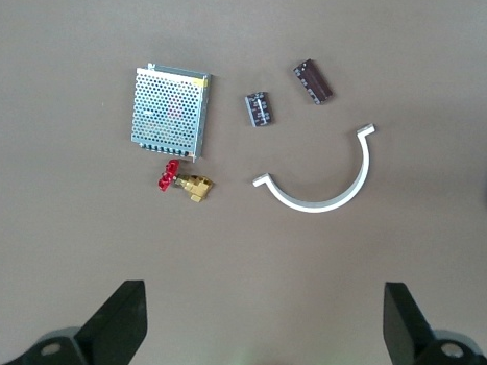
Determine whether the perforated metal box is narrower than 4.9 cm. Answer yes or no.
No.
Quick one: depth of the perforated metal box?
58.1 cm.
